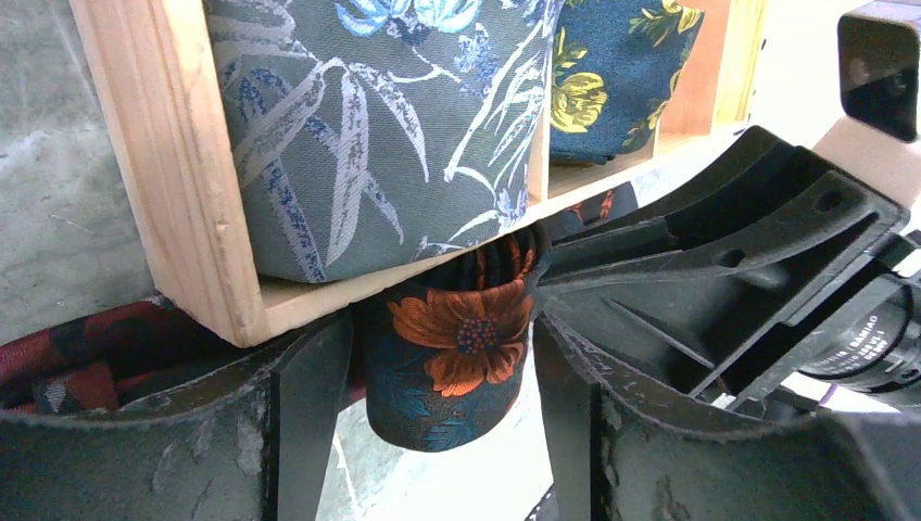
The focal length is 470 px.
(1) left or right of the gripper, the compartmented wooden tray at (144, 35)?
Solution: left
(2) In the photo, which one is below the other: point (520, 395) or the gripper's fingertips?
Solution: point (520, 395)
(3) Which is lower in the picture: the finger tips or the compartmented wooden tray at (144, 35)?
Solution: the finger tips
